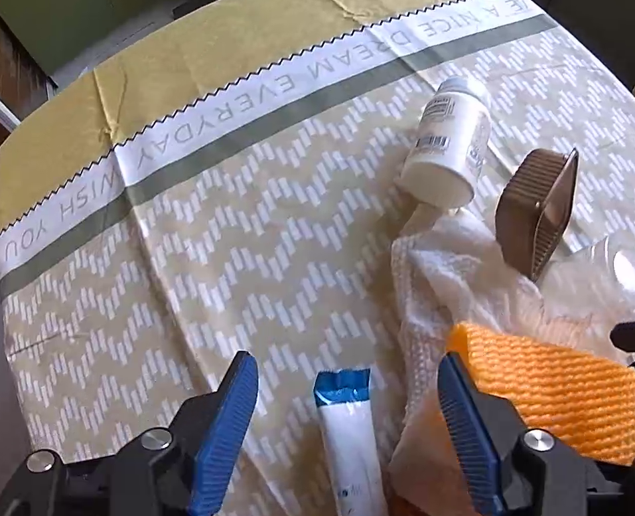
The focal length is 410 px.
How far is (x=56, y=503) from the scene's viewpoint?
58 millimetres

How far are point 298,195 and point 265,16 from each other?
21.2cm

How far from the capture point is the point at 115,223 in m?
0.289

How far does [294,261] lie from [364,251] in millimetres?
44

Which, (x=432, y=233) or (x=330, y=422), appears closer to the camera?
(x=330, y=422)

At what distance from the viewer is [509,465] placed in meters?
0.069

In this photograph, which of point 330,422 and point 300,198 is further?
point 300,198

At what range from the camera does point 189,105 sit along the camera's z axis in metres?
0.319

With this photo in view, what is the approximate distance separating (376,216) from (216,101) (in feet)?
0.554

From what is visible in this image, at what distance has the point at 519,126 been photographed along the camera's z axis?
0.897ft

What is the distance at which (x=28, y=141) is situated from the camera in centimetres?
34.6

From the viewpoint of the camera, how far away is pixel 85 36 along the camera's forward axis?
1.354 m

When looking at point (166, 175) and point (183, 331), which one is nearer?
point (183, 331)

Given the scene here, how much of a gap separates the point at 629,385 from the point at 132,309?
30.4cm

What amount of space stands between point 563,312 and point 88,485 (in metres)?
0.232

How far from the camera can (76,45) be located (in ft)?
4.458

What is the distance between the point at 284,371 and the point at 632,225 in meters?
0.267

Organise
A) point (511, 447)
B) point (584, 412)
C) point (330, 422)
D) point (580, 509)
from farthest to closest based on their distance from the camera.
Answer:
point (330, 422)
point (584, 412)
point (511, 447)
point (580, 509)

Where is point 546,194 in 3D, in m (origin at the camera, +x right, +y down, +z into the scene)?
(0.116, -0.033, 0.183)

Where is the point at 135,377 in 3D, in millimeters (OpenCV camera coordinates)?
(-122, 79, 246)

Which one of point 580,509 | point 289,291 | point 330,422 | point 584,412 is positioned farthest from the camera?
point 289,291

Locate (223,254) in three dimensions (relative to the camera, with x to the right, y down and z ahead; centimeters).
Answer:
(-6.3, -0.3, 26.7)

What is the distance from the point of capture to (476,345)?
169 mm
